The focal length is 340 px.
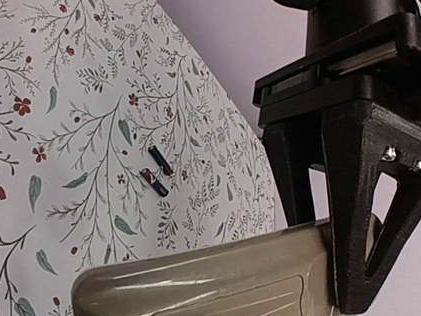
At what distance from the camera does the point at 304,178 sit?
0.147 m

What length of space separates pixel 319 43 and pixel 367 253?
0.296 ft

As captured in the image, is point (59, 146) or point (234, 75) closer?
point (59, 146)

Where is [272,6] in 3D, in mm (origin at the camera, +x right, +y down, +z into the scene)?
(121, -281, 590)

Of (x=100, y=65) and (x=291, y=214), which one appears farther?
(x=100, y=65)

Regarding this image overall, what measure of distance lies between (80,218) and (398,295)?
0.546 metres

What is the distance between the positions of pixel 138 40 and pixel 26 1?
0.611ft

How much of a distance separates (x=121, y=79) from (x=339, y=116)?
339mm

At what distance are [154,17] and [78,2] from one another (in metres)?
0.170

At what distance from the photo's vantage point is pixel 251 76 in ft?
2.394

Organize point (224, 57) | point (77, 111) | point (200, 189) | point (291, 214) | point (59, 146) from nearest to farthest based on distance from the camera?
point (291, 214), point (59, 146), point (77, 111), point (200, 189), point (224, 57)

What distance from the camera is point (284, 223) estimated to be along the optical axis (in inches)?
29.15

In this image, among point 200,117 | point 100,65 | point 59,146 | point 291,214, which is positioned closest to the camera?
point 291,214

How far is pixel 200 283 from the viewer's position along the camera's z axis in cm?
10.1

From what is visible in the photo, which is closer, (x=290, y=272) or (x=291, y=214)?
(x=290, y=272)

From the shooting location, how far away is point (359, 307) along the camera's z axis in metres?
0.119

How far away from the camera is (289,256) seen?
11.4cm

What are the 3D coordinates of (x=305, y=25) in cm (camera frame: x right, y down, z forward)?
(18.9, -25.6, 61.7)

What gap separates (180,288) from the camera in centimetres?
9.9

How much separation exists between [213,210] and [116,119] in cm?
21.7

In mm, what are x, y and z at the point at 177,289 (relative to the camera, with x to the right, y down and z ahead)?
(-10, 40, 98)

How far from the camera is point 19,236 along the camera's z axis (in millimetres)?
233

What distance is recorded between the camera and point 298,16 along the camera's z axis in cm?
60.3
